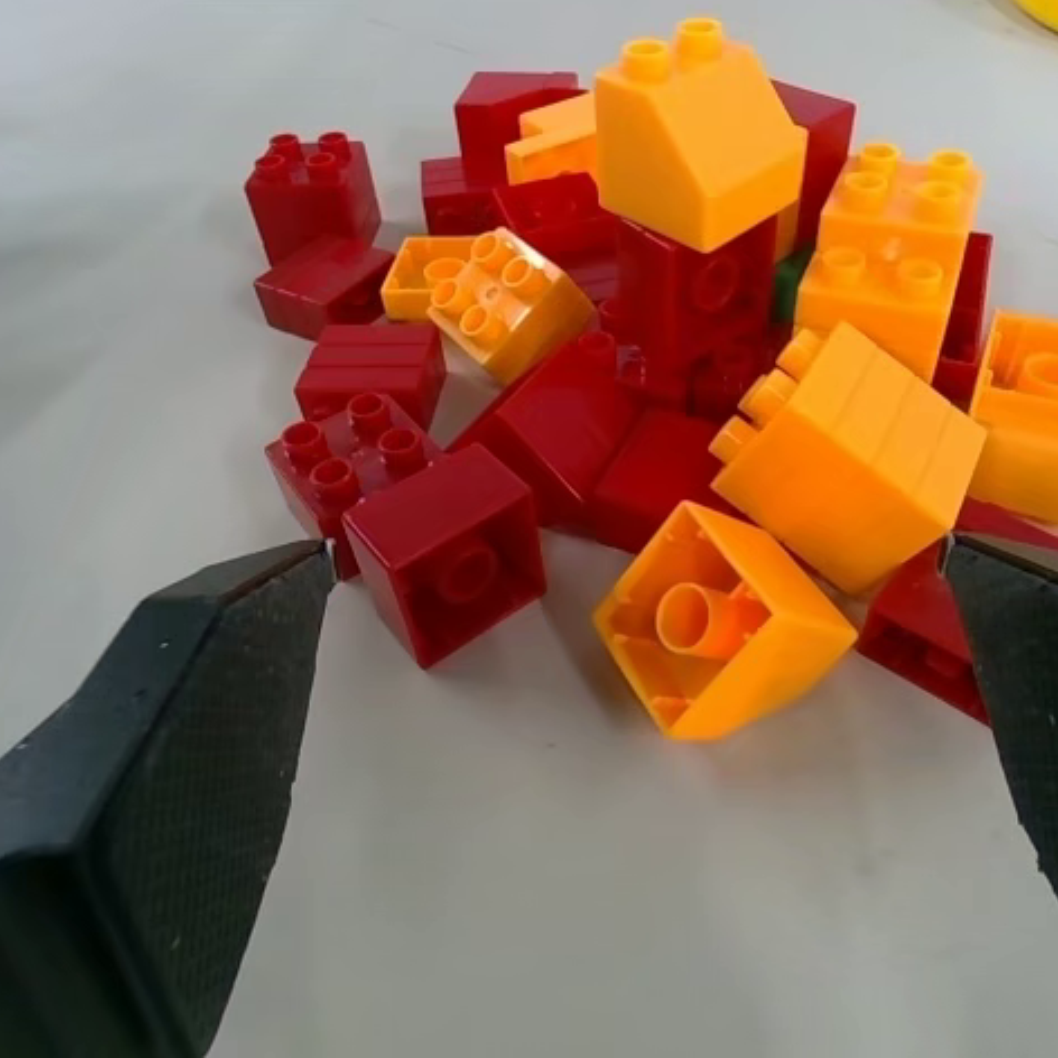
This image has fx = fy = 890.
the orange-yellow brick at (716, 626) distance from the orange brick at (1054, 379): 106 mm
farther target (the orange-yellow brick at (716, 626), the orange brick at (1054, 379)): The orange brick
required jaw opening for the orange-yellow brick at (716, 626): 35 mm
